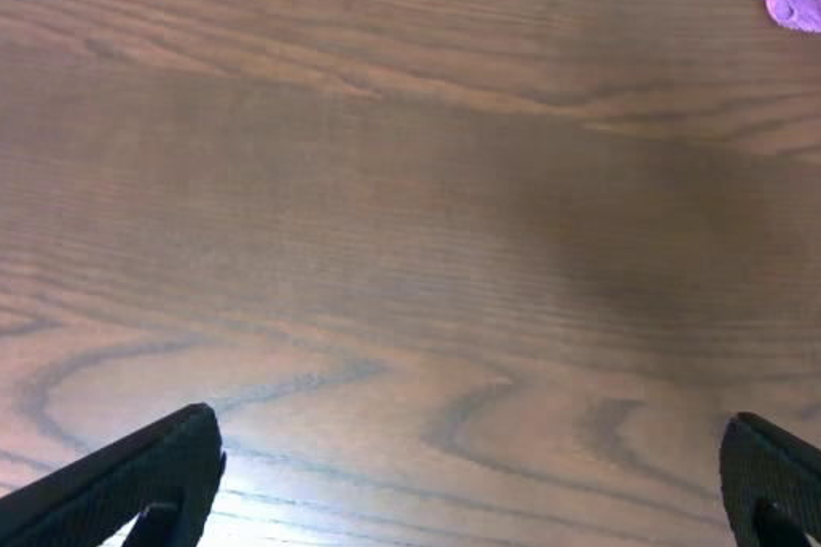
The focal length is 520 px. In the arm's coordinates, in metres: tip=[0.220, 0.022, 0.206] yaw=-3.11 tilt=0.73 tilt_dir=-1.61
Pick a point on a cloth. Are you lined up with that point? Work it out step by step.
Cloth: pixel (812, 0)
Spot straight below the gripper: (443, 429)
Offset right in the picture ≈ 0.267 m
Offset up in the picture ≈ 0.302 m
Picture right, in the arm's axes = (cos(yaw), sin(yaw)) = (cos(-3.11), sin(-3.11)) = (-1.000, -0.032)
Picture up, in the arm's axes = (-sin(yaw), cos(yaw)) = (0.032, -1.000)
Move = offset right × picture right + offset up × picture up = 0.267 × (-1.000, -0.032) + 0.302 × (0.032, -1.000) = (-0.257, -0.311) m
Target = tip + move = (0.220, 0.022) + (-0.257, -0.311) = (-0.037, -0.289) m
Length of the move = √((-0.257)² + (-0.311)²) = 0.403 m
Lined up (within 0.02 m)? 0.403 ≥ 0.02, so no
